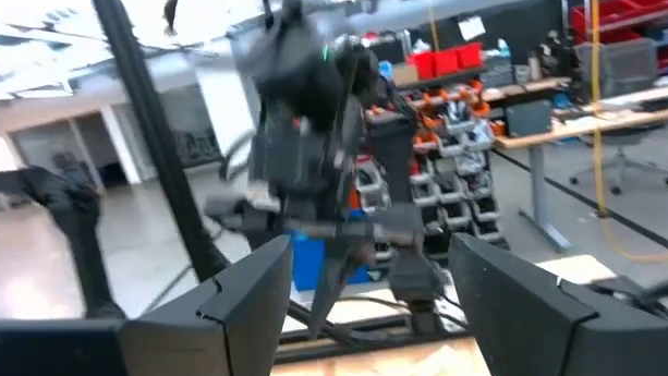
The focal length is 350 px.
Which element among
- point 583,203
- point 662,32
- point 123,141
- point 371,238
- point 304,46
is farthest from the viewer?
point 123,141

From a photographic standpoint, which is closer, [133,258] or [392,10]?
[133,258]

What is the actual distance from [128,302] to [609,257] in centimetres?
338.0

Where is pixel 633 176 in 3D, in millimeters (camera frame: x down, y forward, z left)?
(-102, 2972, -2562)

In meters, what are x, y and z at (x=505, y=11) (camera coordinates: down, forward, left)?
(-2.142, 4.233, -2.077)

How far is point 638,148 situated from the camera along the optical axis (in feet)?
11.178

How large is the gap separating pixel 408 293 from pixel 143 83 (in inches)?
21.70

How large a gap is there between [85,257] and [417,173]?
5.997 feet

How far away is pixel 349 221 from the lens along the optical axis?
0.933 ft

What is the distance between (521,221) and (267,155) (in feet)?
9.216

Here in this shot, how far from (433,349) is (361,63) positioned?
520mm

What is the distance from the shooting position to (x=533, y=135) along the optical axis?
203.1 cm

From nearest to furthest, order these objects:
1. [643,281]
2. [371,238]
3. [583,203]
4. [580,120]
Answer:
1. [371,238]
2. [643,281]
3. [580,120]
4. [583,203]

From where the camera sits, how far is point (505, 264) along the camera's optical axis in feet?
0.264

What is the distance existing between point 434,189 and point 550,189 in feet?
5.149

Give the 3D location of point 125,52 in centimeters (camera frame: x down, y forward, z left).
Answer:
(-20.1, 52.1, 30.9)

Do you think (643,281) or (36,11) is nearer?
(643,281)

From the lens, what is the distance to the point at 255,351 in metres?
0.073

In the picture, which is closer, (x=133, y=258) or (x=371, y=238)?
(x=371, y=238)

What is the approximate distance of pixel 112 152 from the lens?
5.232 m

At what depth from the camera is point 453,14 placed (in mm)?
4384

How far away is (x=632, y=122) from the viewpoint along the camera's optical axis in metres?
1.891

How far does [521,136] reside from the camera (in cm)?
204.7
